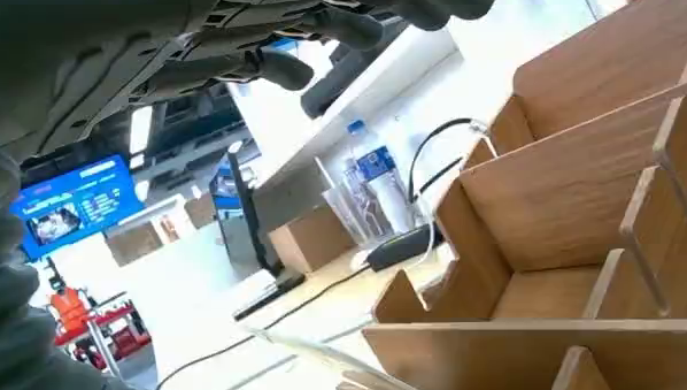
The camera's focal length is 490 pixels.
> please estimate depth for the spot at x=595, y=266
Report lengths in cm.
~17.1 centimeters
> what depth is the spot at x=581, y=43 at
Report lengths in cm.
~18.5 centimeters
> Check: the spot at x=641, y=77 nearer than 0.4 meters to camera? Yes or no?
Yes
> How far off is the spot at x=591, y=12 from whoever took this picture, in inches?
~20.6 inches
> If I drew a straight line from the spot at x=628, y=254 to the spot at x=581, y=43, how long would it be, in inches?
~4.4 inches
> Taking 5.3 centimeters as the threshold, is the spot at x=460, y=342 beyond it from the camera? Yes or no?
Yes
